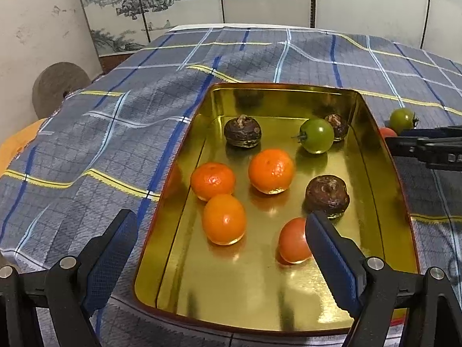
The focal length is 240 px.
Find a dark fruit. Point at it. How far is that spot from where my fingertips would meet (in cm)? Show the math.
Where the fingertips would meet: at (219, 209), depth ≈ 13.1 cm
Dark fruit: at (242, 132), depth ≈ 24.4 cm
Forward = object depth - fingertip depth = 24.4 - 13.1 = 11.3 cm
Right of the fingertips ≈ 2.3 cm
Down from the fingertips ≈ -4.8 cm
Total distance = √(forward² + right² + down²) = √(11.3² + 2.3² + (-4.8)²) = 12.5 cm
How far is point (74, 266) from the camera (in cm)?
6.6
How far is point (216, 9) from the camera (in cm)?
110.2
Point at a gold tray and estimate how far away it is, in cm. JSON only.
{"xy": [238, 286], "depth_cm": 15.7}
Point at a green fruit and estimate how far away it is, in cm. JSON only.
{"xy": [315, 132], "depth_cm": 22.5}
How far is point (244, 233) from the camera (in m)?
0.174
